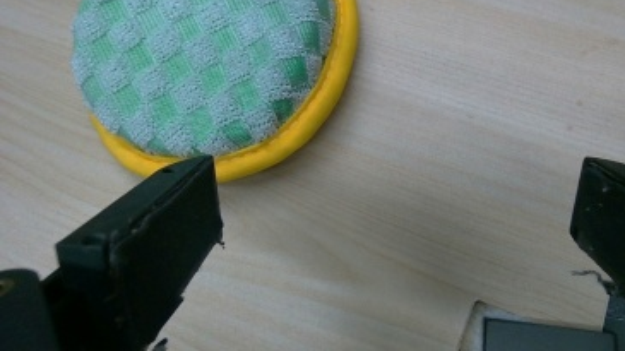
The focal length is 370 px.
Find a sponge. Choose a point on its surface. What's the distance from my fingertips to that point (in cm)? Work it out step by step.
Where the fingertips would meet: at (391, 167), depth ≈ 11.2 cm
Sponge: at (211, 52), depth ≈ 14.0 cm
Ahead = object depth - fingertip depth = 14.0 - 11.2 = 2.8 cm
Right of the fingertips ≈ -6.6 cm
Down from the fingertips ≈ -4.2 cm
Total distance = sqrt(ahead^2 + right^2 + down^2) = sqrt(2.8^2 + (-6.6)^2 + (-4.2)^2) = 8.3 cm
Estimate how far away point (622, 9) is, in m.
0.162
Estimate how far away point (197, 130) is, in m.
0.135
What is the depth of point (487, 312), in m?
0.136
